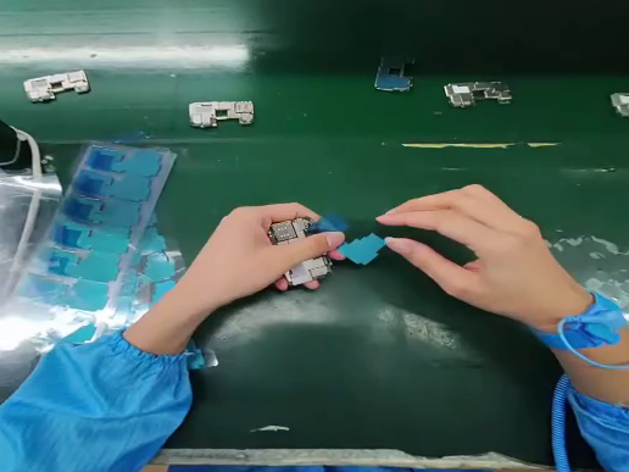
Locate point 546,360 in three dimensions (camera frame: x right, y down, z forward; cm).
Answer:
(19.4, 14.1, 33.2)

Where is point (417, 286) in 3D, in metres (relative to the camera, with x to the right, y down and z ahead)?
(0.090, 0.061, 0.344)

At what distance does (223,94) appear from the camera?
1.403ft

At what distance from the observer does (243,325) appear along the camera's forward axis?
32.8cm

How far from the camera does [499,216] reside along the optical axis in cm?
27.7

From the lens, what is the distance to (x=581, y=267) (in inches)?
14.98

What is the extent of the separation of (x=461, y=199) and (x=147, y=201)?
0.278 m

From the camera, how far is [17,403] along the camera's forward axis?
20.7cm

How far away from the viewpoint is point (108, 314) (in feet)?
1.042

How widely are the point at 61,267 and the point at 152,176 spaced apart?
145 millimetres

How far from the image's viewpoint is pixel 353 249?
1.049 ft

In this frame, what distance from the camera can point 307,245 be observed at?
0.943 feet

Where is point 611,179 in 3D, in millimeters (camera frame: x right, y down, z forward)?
(292, -70, 424)

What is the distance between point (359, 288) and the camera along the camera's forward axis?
1.125ft

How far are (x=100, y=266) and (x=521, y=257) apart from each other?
0.342 m

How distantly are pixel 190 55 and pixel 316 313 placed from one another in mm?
404

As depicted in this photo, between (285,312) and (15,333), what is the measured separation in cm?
23.6
